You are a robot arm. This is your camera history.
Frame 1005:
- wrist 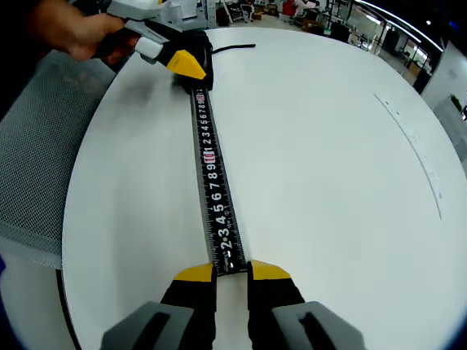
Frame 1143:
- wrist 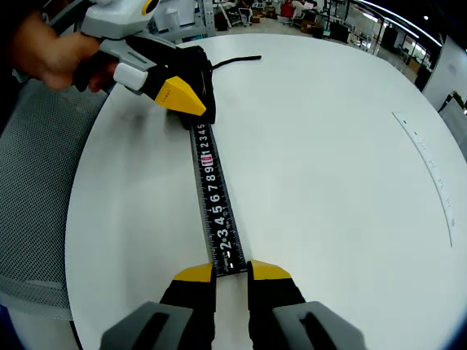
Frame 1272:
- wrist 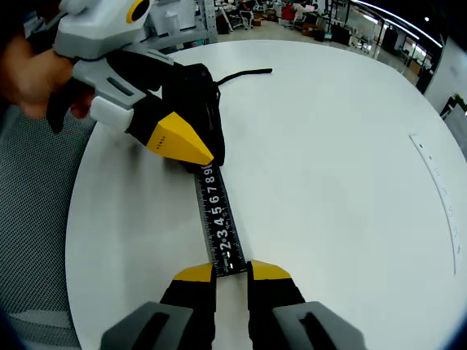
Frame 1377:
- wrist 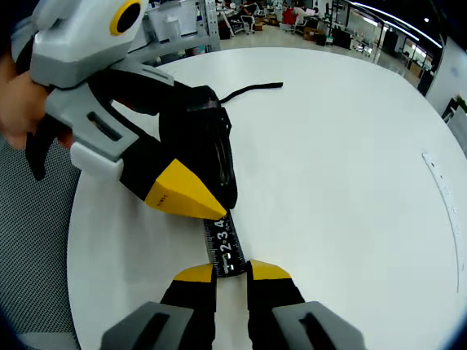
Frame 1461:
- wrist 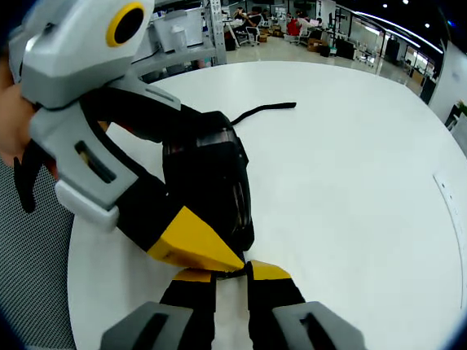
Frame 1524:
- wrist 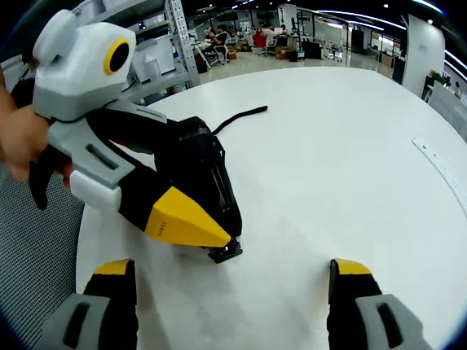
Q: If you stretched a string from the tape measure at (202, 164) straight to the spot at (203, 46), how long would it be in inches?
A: From the tape measure at (202, 164) to the spot at (203, 46) it is 172.7in.
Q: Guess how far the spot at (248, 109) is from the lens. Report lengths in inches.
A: Judging by eye, the spot at (248, 109) is 11.2in from the camera.
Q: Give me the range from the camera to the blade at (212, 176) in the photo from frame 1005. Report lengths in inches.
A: From where the picture was taken, the blade at (212, 176) in the photo from frame 1005 is about 5.6in away.
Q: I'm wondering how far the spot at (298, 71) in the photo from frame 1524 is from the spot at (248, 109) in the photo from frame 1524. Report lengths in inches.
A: The spot at (298, 71) in the photo from frame 1524 lies at a distance from the spot at (248, 109) in the photo from frame 1524 of about 12.7in.
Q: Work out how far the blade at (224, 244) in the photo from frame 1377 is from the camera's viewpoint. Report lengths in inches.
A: In camera coordinates, the blade at (224, 244) in the photo from frame 1377 has a depth of 4.5in.
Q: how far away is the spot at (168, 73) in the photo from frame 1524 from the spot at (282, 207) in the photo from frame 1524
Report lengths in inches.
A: From the spot at (282, 207) in the photo from frame 1524 to the spot at (168, 73) in the photo from frame 1524 it is 40.2in.
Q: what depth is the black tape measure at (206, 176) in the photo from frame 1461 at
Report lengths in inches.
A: The depth at the black tape measure at (206, 176) in the photo from frame 1461 is 3.2in.
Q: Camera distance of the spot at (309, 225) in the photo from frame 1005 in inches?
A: Seen from the camera, the spot at (309, 225) in the photo from frame 1005 lies at a depth of 5.3in.
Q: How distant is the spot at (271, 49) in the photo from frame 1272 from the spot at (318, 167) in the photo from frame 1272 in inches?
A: The segment joining the spot at (318, 167) in the photo from frame 1272 and the spot at (271, 49) in the photo from frame 1272 has a length of 14.5in.
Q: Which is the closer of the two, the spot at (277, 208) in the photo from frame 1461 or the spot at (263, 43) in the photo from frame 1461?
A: Looking at the spot at (277, 208) in the photo from frame 1461 and the spot at (263, 43) in the photo from frame 1461, what sits nearer the lens is the spot at (277, 208) in the photo from frame 1461.
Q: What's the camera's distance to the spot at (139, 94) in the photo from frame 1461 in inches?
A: The estimated depth of the spot at (139, 94) in the photo from frame 1461 from the camera is 4.0in.
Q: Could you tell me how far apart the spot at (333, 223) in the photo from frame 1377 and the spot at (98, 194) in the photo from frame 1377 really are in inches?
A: The estimated distance from the spot at (98, 194) in the photo from frame 1377 to the spot at (333, 223) in the photo from frame 1377 is 10.3in.
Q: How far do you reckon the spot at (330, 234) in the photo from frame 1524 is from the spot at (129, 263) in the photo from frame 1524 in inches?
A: The straight-line distance between the spot at (330, 234) in the photo from frame 1524 and the spot at (129, 263) in the photo from frame 1524 is 6.2in.
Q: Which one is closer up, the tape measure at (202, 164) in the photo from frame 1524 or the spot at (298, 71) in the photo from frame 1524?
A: Of the tape measure at (202, 164) in the photo from frame 1524 and the spot at (298, 71) in the photo from frame 1524, the shallower in depth is the tape measure at (202, 164) in the photo from frame 1524.
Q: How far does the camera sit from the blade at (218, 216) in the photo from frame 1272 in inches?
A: Looking through the camera, the blade at (218, 216) in the photo from frame 1272 is about 5.0in away.
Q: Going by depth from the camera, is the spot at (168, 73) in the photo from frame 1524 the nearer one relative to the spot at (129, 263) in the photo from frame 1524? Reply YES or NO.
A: NO
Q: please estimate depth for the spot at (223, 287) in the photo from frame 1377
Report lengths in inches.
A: The picture puts the spot at (223, 287) in the photo from frame 1377 at a depth of 4.4in.
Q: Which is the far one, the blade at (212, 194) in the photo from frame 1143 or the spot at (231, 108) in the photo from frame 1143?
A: Between the blade at (212, 194) in the photo from frame 1143 and the spot at (231, 108) in the photo from frame 1143, the object deeper in the scene is the spot at (231, 108) in the photo from frame 1143.
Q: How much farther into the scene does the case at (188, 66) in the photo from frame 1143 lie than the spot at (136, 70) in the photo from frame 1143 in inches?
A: The depth of the case at (188, 66) in the photo from frame 1143 exceeds that of the spot at (136, 70) in the photo from frame 1143 by 1.2in.
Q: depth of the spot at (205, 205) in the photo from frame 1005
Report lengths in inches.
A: The camera is separated from the spot at (205, 205) in the photo from frame 1005 by 5.1in.
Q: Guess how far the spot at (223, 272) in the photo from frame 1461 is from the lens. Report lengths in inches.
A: The camera is separated from the spot at (223, 272) in the photo from frame 1461 by 4.2in.
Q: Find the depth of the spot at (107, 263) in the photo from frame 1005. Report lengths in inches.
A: The spot at (107, 263) in the photo from frame 1005 is at a depth of 4.6in.
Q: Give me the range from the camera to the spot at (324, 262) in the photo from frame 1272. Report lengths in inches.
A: Measured from the camera, the spot at (324, 262) in the photo from frame 1272 is 4.5in away.
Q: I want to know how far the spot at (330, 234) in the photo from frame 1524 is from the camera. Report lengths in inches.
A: Judging by eye, the spot at (330, 234) in the photo from frame 1524 is 4.9in from the camera.
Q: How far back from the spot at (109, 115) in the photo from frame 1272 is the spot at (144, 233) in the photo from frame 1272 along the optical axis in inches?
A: The range offset of the spot at (144, 233) in the photo from frame 1272 beyond the spot at (109, 115) in the photo from frame 1272 is 1.9in.
